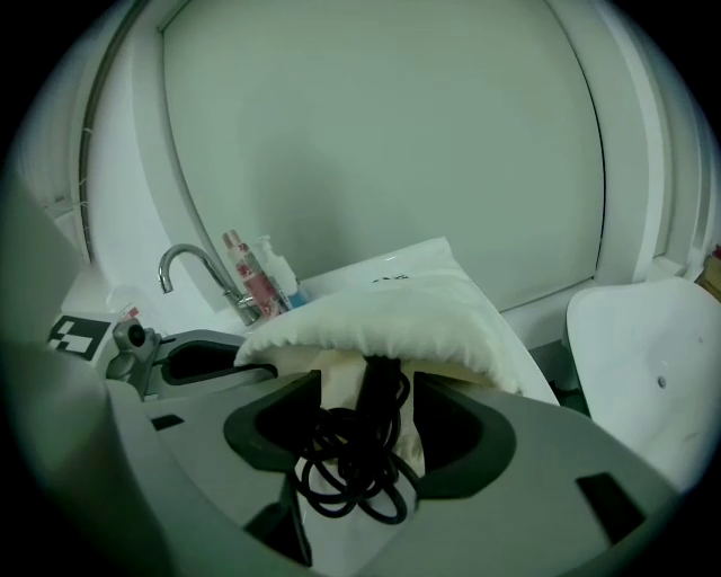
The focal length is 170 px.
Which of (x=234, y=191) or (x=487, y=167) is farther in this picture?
(x=234, y=191)

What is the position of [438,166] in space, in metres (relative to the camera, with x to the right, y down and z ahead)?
(0.184, -0.291, 0.337)

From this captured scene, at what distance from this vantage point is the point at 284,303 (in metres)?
0.358

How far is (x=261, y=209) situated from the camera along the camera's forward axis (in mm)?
448

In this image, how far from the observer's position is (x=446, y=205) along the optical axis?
0.381 m

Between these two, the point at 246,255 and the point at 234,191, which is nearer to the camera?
the point at 246,255

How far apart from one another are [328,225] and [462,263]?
0.395 meters

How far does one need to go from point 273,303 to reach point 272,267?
8.4cm

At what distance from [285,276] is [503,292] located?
24.84 inches

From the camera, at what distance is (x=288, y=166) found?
38.0 cm

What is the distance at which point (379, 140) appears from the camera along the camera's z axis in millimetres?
327

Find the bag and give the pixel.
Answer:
(383, 309)

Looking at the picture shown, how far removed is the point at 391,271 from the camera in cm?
31.9

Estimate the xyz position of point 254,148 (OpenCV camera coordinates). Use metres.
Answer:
(-0.308, -0.398, 0.356)

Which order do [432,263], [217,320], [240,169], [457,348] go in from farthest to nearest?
1. [217,320]
2. [240,169]
3. [432,263]
4. [457,348]

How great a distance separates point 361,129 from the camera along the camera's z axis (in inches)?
12.49

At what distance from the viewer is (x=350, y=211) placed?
0.425 metres

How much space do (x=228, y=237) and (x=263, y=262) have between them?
0.091 metres
